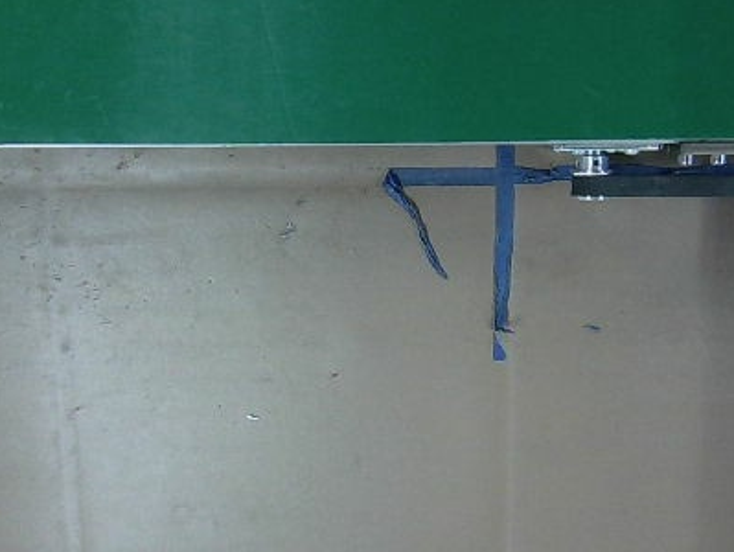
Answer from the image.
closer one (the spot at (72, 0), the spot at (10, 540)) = The spot at (72, 0)
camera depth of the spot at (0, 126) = 39.8 centimetres
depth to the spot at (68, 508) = 50.0 centimetres
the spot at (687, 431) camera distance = 47.0 centimetres
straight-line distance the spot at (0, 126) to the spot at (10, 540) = 25.0 centimetres
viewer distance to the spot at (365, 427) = 48.2 centimetres
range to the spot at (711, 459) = 47.2 centimetres
